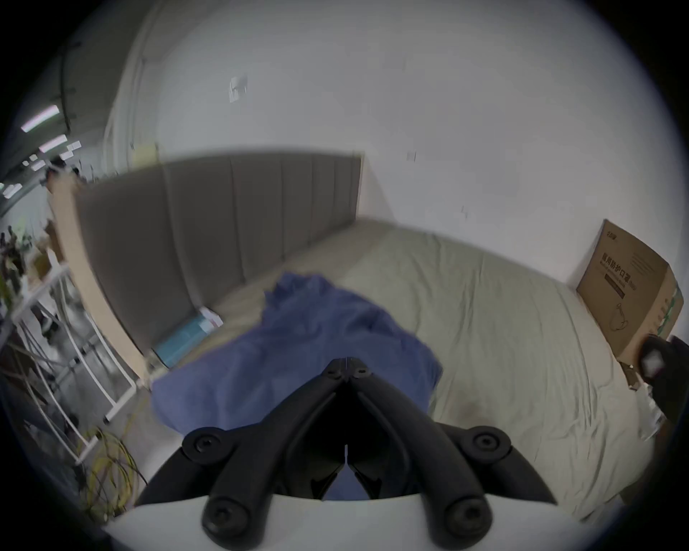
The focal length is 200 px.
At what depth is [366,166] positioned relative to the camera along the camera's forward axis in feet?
3.316

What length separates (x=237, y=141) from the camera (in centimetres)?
125.6

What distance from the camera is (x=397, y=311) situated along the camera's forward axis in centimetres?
46.3

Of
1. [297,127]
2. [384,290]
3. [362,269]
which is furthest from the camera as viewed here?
[297,127]

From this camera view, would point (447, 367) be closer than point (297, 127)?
Yes

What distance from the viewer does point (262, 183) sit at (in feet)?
1.461

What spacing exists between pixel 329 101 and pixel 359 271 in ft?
3.409

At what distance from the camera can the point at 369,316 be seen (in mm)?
397

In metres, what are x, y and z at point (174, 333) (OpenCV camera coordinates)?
(-0.350, 0.118, 0.316)

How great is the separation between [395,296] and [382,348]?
0.674ft

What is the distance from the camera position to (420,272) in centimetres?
63.1

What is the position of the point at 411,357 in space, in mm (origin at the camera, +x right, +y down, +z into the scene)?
(124, 151, 347)

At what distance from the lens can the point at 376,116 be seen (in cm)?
84.9

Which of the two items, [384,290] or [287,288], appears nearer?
[287,288]

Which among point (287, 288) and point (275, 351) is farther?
point (287, 288)

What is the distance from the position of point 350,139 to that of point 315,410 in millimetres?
1214

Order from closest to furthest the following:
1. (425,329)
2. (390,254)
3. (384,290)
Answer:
(425,329), (384,290), (390,254)

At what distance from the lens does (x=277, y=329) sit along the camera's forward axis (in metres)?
0.361

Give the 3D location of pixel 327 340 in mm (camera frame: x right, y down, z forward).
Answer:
(-30, 112, 347)

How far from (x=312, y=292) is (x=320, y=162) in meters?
0.461

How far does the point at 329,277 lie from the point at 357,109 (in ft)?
3.156

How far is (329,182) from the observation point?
727mm

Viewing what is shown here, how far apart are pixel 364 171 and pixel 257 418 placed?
114.4 centimetres
